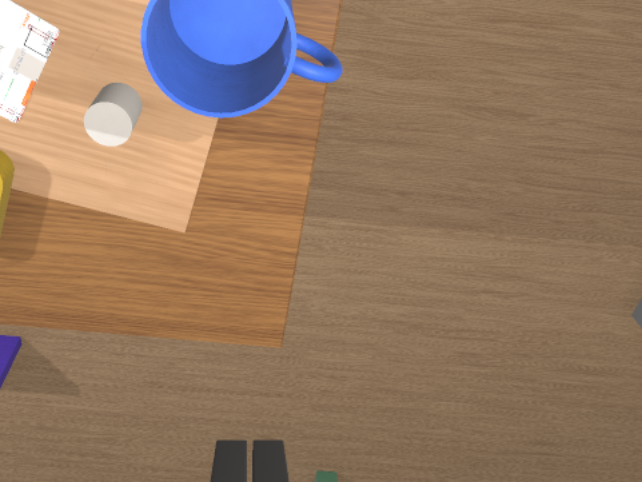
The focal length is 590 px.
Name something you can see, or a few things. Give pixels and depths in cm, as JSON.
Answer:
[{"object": "card", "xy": [3, 56], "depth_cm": 39.8}, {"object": "mug", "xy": [227, 31], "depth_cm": 40.0}, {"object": "cylinder", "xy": [112, 114], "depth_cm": 39.1}]

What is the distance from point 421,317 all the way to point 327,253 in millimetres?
347

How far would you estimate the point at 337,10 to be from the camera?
0.403 meters

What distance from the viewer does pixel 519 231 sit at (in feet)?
5.004

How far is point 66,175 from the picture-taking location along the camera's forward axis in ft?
1.501

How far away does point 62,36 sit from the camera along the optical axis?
395mm

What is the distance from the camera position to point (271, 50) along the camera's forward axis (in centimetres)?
40.2

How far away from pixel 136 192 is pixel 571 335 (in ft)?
5.136

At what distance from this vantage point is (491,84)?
4.243 feet

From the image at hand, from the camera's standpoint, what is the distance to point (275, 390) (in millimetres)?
1801

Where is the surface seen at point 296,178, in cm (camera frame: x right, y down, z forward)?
(-2.0, -5.1, 47.7)

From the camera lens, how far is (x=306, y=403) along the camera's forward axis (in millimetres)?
1844

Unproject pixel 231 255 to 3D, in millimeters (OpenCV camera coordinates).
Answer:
(-80, 13, 517)
